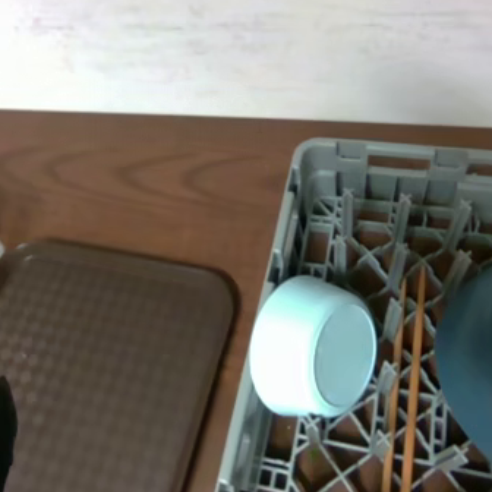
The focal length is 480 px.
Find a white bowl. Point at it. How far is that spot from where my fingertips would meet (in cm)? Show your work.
Where the fingertips would meet: pixel (261, 415), depth ≈ 9.5 cm
White bowl: pixel (314, 340), depth ≈ 35.2 cm
Forward = object depth - fingertip depth = 35.2 - 9.5 = 25.7 cm
Right of the fingertips ≈ 3.9 cm
Down from the fingertips ≈ 3.9 cm
Total distance = √(forward² + right² + down²) = √(25.7² + 3.9² + 3.9²) = 26.3 cm
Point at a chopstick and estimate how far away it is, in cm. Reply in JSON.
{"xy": [399, 340], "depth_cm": 44.7}
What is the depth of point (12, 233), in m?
0.60
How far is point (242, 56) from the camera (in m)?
0.56
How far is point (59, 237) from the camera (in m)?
0.59
